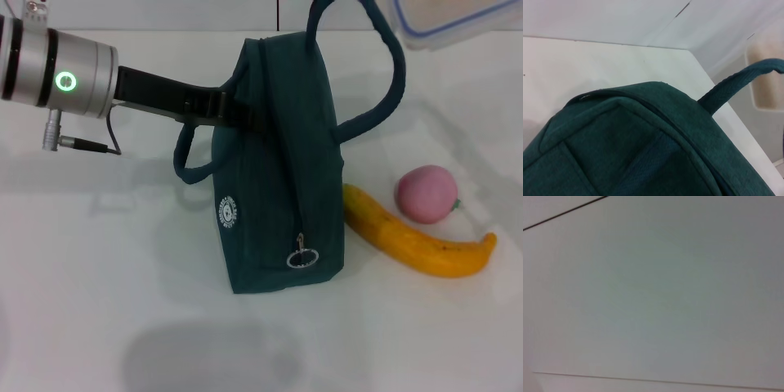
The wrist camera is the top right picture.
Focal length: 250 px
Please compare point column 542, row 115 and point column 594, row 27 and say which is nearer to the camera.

Point column 542, row 115.

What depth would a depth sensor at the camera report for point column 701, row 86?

Approximately 75.1 cm.

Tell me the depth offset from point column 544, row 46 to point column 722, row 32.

Approximately 50.8 cm.

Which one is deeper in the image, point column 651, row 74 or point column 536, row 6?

Point column 651, row 74.

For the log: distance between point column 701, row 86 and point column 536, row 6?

Approximately 52.6 cm.

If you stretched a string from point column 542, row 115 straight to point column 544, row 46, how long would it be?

Approximately 12.8 cm.

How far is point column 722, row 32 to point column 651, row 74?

Approximately 44.7 cm.

